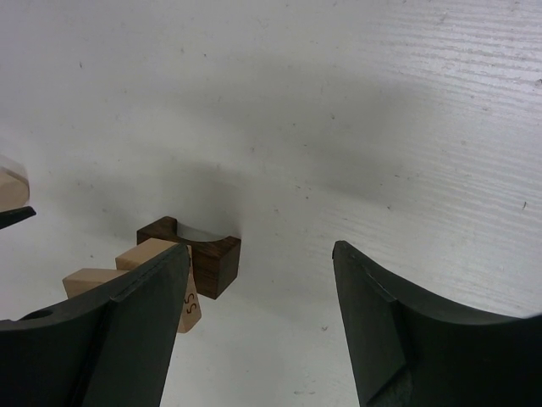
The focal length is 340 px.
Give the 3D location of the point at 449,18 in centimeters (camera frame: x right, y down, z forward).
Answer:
(7.7, -8.1, 14.4)

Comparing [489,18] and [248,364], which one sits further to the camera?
[248,364]

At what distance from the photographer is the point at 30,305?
332 millimetres

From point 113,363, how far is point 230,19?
16.9 centimetres

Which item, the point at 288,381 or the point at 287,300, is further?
the point at 288,381

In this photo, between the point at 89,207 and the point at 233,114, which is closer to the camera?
the point at 233,114

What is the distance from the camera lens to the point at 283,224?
20.2 cm

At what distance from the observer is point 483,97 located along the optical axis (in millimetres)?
147

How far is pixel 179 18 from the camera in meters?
0.19

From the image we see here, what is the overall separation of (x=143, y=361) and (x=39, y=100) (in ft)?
0.77

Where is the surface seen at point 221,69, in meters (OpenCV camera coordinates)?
(-0.029, -0.077, 0.187)

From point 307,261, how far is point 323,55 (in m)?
0.12

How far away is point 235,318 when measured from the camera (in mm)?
238

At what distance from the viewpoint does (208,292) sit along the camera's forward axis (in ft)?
0.66

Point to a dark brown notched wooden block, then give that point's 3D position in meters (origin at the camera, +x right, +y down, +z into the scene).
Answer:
(215, 264), at (-0.033, 0.034, 0.193)

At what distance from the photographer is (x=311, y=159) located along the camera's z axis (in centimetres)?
18.4

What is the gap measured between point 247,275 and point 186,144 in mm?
94

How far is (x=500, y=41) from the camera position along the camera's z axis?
14.0 cm
